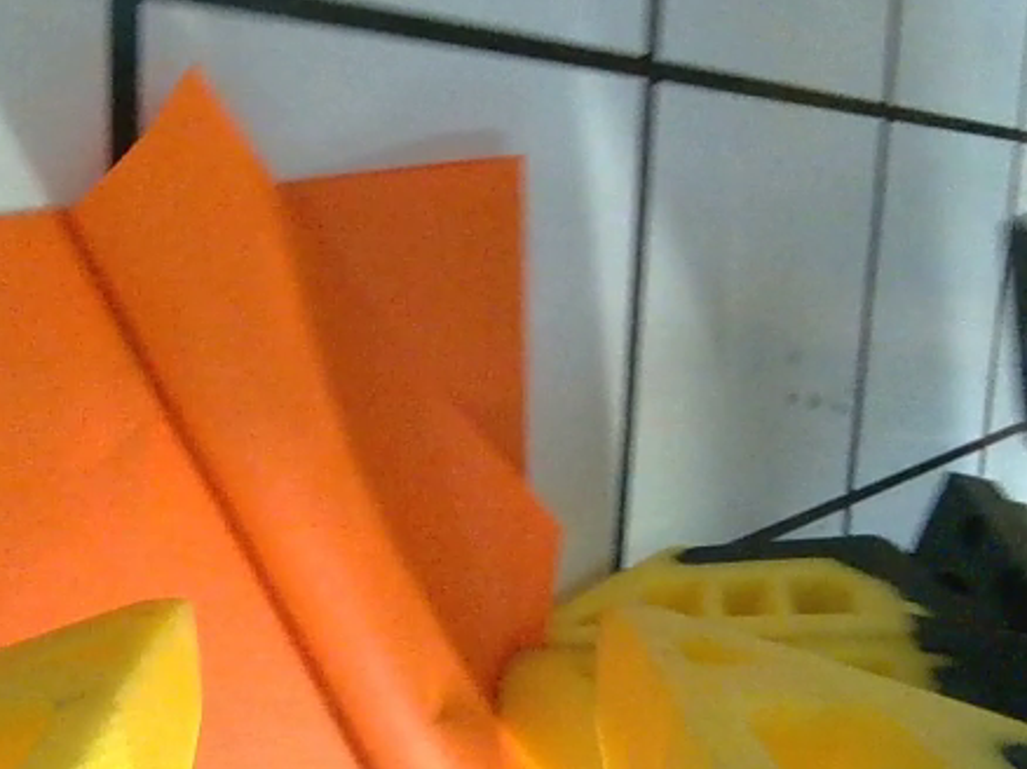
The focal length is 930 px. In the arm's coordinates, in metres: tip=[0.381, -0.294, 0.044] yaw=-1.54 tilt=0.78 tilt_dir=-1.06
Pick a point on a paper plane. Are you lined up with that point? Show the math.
Paper plane: pixel (200, 423)
Going straight down, the gripper lands at: (215, 548)
Offset right in the image ≈ -0.003 m
Offset up in the image ≈ 0.017 m
Image right, in the arm's axes = (cos(yaw), sin(yaw)) = (cos(-1.54), sin(-1.54)) = (0.031, -1.000)
Image up, in the arm's axes = (-sin(yaw), cos(yaw)) = (1.000, 0.031)
Move = offset right · image right + offset up · image up = -0.003 · (0.031, -1.000) + 0.017 · (1.000, 0.031) = (0.017, 0.004) m
New position = tip + move = (0.381, -0.294) + (0.017, 0.004) = (0.398, -0.290) m
Distance to move = √(0.017² + 0.004²) = 0.017 m
Lined up (within 0.02 m)? 0.017 < 0.02, so yes
